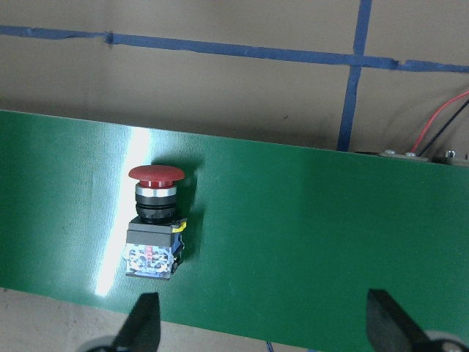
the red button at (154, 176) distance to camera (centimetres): 23.9
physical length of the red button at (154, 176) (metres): 0.038
